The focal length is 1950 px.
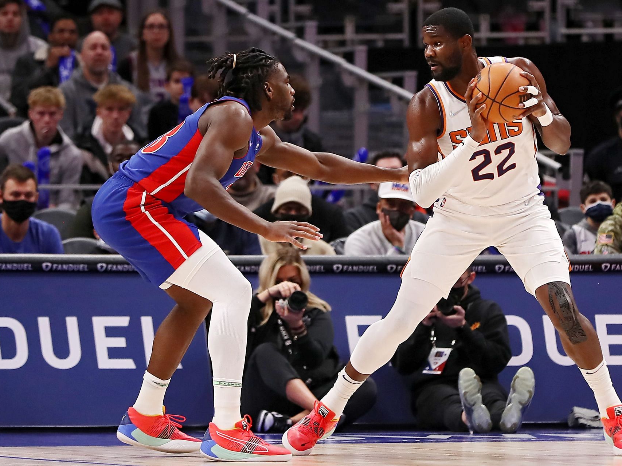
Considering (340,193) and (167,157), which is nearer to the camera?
(167,157)

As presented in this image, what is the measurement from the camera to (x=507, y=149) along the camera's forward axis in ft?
31.1

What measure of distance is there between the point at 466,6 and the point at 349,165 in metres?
16.2

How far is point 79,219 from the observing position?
15402 millimetres

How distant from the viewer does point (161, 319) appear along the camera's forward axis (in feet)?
41.1

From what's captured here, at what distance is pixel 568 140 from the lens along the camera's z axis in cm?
962

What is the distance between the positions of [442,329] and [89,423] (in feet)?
7.65

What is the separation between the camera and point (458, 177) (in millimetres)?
9103

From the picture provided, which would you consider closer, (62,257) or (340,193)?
(62,257)

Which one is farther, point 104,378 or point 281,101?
point 104,378

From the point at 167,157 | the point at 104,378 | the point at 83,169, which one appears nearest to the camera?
the point at 167,157

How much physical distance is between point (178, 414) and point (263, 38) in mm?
10093

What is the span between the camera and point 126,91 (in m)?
18.3

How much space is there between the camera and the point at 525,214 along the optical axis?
9612mm

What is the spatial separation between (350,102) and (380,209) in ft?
20.7

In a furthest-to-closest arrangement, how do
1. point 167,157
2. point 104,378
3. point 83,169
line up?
1. point 83,169
2. point 104,378
3. point 167,157

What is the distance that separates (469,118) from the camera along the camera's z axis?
9.51 m

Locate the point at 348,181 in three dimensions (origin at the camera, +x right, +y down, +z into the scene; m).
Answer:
(0.20, -0.28, 10.48)

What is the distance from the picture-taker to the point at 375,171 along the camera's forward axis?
34.2 feet

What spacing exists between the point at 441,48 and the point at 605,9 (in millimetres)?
16702

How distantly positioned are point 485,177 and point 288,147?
1.24 meters

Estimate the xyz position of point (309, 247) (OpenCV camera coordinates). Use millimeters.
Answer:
(-10, 103, 13891)

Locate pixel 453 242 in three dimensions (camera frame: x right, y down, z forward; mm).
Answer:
(704, 48, 9658)
